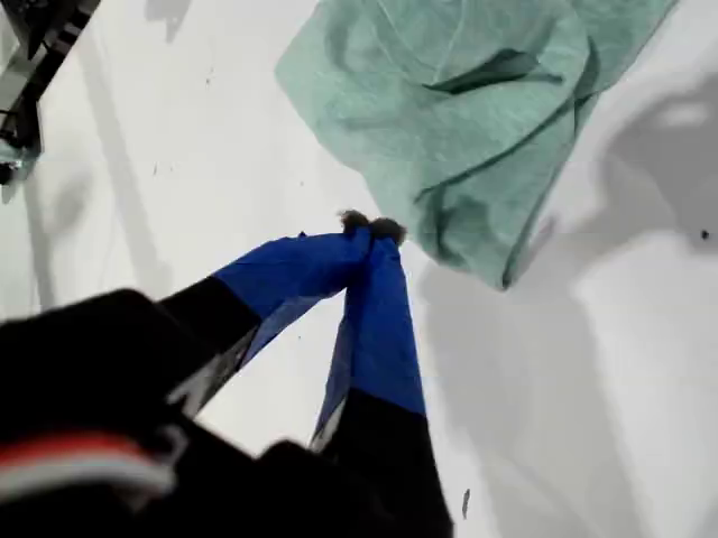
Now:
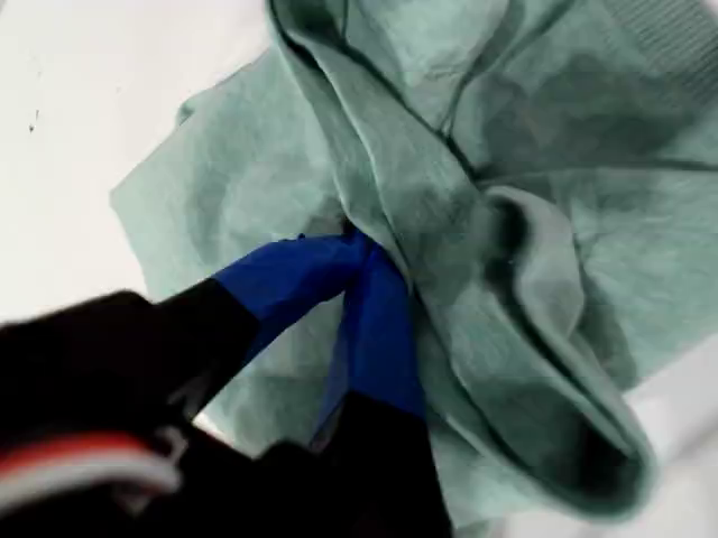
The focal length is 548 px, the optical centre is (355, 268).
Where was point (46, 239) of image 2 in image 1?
[232, 135]
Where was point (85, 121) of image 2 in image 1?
[267, 34]
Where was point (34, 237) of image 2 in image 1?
[222, 136]
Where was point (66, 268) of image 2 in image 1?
[248, 152]
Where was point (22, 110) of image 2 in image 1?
[218, 43]
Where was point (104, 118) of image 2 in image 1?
[282, 26]
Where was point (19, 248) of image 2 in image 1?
[210, 149]
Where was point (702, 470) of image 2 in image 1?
out of view
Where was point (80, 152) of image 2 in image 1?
[262, 59]
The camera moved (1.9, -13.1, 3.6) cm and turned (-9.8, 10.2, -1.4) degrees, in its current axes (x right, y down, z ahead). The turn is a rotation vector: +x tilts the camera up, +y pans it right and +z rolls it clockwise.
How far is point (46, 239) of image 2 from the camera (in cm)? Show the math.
In image 1: (232, 135)
Lens distortion: small
Without the rotation = (232, 135) rotated by (9.8, -10.2, 1.4) degrees = (117, 14)
Disparity in y = 14 - 239 = -225 px
Pixels from centre = 14 - 268 = -254 px
Depth = (focal length × move down - pixels from centre × move ahead) / disparity = (548 × (-13.1) - (-254) × 3.6) / (-225) = (-7178.8 - (-914.4)) / (-225) = -6264.4 / (-225) = 27.8 cm
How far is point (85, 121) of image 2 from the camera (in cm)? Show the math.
In image 1: (267, 34)
Lens distortion: small
Without the rotation = (267, 34) rotated by (9.8, -10.2, 1.4) degrees = (156, -106)
Disparity in y = -106 - 121 = -227 px
Pixels from centre = -106 - 268 = -374 px
Depth = (focal length × move down - pixels from centre × move ahead) / disparity = (548 × (-13.1) - (-374) × 3.6) / (-227) = (-7178.8 - (-1346.4)) / (-227) = -5832.4 / (-227) = 25.7 cm
